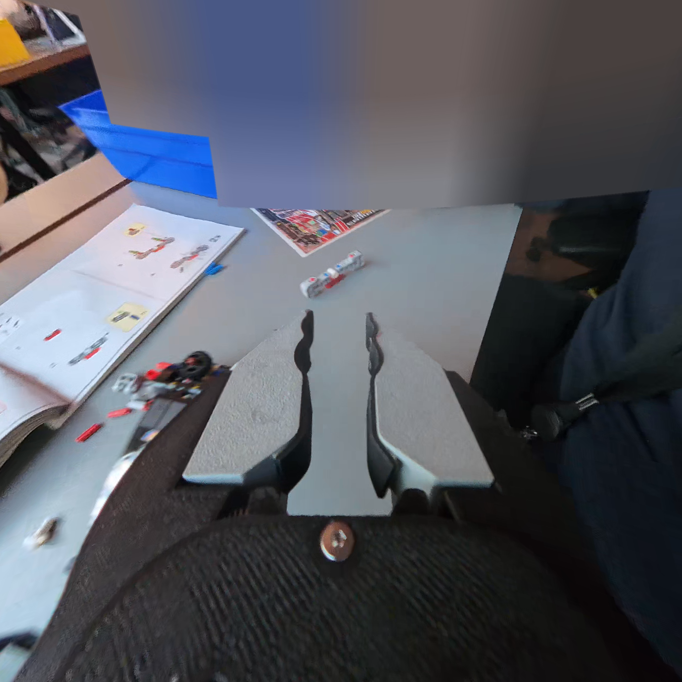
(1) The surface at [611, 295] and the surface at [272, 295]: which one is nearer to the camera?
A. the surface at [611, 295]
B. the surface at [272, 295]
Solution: A
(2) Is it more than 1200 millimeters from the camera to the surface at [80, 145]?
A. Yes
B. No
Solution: A
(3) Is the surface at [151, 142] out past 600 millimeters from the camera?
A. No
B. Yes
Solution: A
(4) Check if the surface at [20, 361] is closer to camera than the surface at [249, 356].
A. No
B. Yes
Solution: A
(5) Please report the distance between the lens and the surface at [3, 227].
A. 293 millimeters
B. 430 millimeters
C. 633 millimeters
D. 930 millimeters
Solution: B
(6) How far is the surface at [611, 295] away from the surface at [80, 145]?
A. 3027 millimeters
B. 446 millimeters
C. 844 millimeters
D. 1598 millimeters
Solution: A
